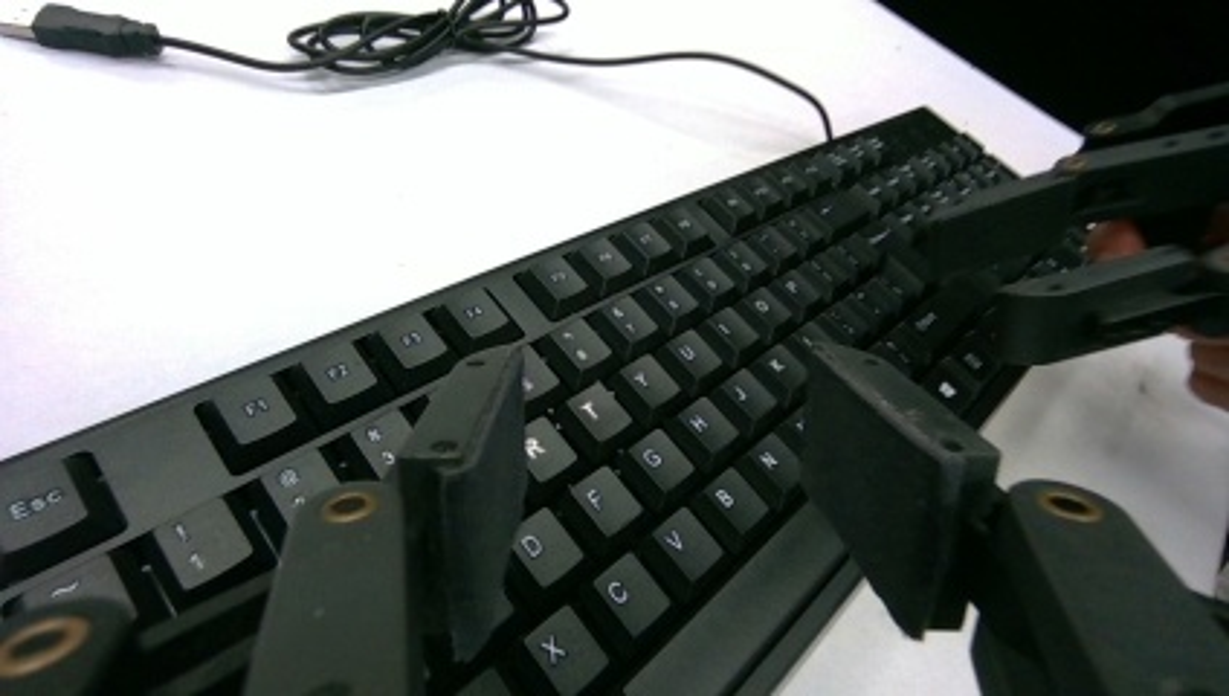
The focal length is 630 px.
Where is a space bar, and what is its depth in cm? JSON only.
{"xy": [740, 622], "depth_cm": 14.1}
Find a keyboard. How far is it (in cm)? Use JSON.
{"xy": [685, 572], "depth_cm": 14.2}
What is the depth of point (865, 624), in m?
0.169
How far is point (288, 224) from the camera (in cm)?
19.6
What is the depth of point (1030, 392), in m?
0.255
